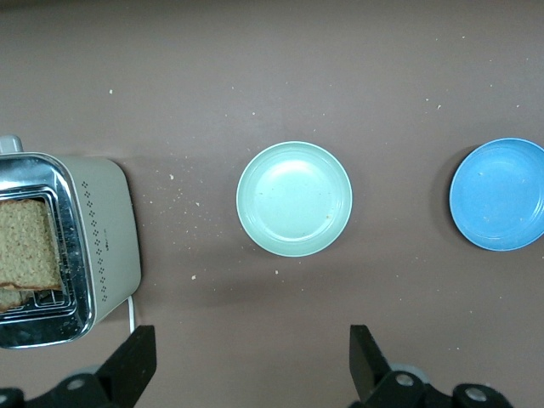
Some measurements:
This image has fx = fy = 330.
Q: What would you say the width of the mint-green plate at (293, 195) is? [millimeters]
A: 198
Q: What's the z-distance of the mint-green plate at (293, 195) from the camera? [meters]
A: 0.581
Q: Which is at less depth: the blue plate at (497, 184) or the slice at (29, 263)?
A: slice
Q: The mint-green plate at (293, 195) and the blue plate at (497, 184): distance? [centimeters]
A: 36.3
